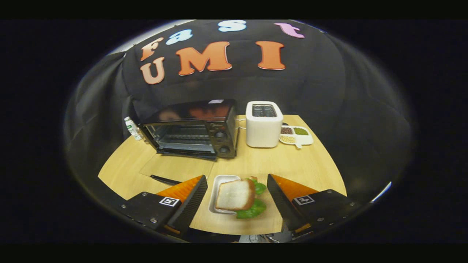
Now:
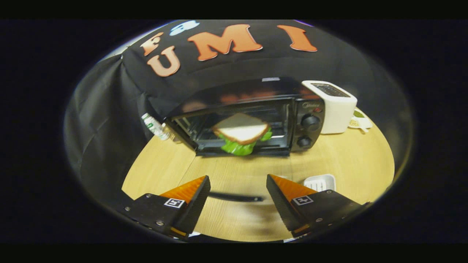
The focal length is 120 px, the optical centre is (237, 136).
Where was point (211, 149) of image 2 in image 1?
[167, 149]
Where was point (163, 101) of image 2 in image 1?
[144, 105]
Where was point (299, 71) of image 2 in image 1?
[260, 89]
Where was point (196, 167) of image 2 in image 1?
[154, 162]
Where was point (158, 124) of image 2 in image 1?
[135, 126]
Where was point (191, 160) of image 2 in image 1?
[151, 156]
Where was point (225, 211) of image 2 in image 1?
hidden
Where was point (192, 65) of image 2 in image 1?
[173, 78]
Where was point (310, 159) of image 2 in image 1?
[234, 164]
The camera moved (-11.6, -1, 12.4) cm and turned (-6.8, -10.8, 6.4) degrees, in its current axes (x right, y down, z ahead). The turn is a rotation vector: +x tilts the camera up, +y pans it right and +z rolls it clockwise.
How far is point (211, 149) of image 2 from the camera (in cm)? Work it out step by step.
In image 1: (167, 149)
Lens distortion: too large to triangulate
Depth by eye ≈ 36.0 cm
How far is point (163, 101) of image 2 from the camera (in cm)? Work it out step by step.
In image 1: (144, 105)
Lens distortion: too large to triangulate
Depth by eye ≈ 85.3 cm
